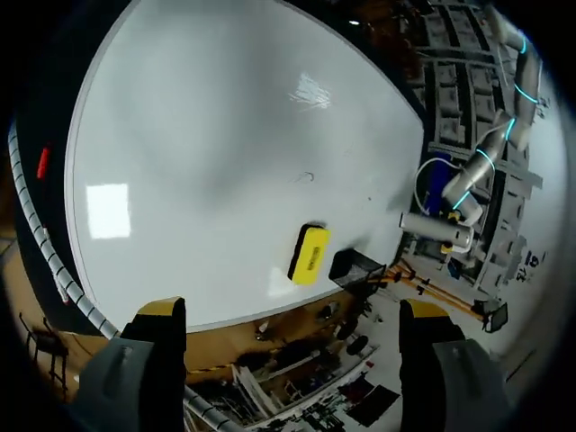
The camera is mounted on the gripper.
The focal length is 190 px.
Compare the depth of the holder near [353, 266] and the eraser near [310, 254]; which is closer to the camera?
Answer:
The eraser
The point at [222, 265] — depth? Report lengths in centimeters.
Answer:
26.1 cm
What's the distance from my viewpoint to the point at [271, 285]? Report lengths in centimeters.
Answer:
33.0 cm
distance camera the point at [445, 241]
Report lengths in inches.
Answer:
12.9 in
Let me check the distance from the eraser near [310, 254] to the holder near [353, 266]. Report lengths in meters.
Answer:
0.123 m
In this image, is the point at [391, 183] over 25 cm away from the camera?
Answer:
Yep
